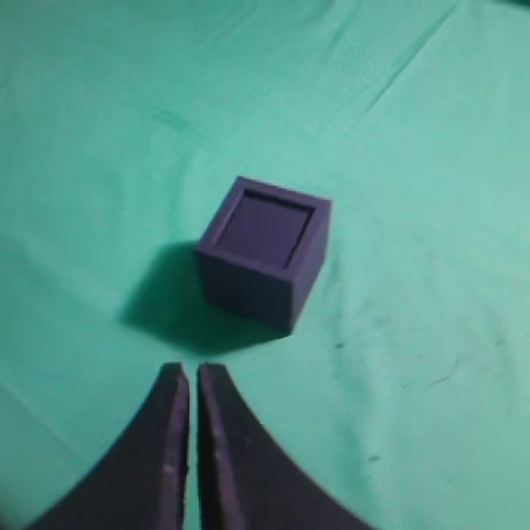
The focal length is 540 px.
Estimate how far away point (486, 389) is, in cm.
40.2
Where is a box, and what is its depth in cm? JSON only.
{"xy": [260, 253], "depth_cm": 40.5}
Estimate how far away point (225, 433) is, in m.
0.087
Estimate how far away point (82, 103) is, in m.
0.665
